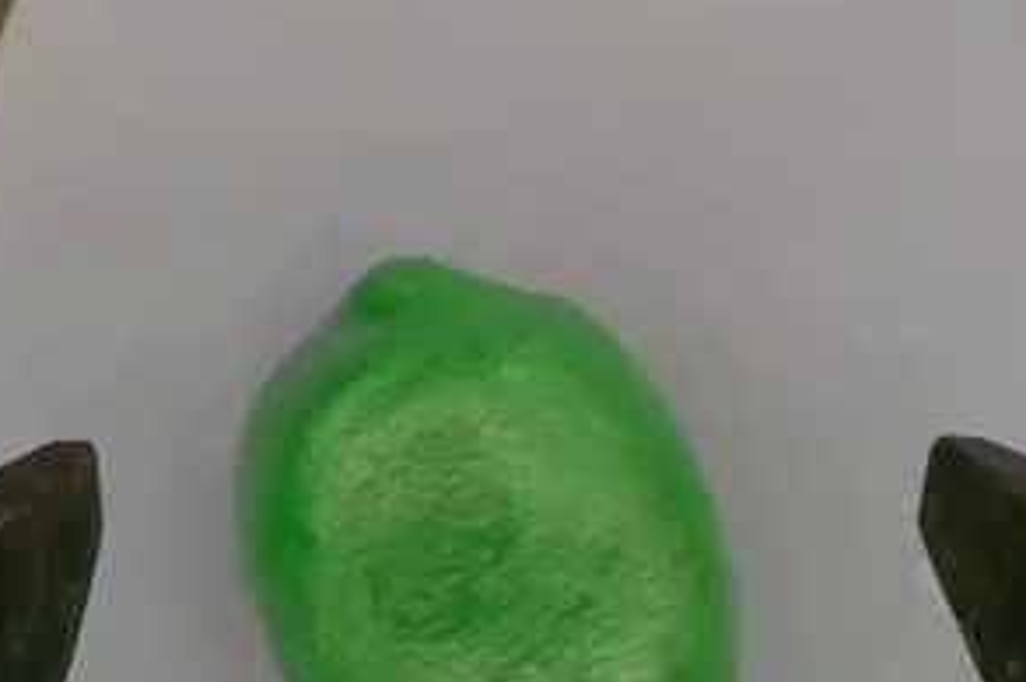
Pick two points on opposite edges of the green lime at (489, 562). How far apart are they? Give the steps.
Actual size ≈ 6.2 cm
Edge pixels: (266, 637), (704, 491)
Size in pixels = sqrt((704 - 266)^2 + (637 - 491)^2) = 462 px
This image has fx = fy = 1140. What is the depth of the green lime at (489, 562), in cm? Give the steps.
Depth = focal length * actual size / size in pixels = 1140 * 6.2 / 462 = 15.3 cm
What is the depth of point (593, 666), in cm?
14.3
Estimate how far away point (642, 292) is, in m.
0.197
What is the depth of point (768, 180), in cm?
19.7
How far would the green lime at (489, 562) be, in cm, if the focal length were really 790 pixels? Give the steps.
Depth = focal length * actual size / size in pixels = 790 * 6.2 / 462 = 10.6 cm
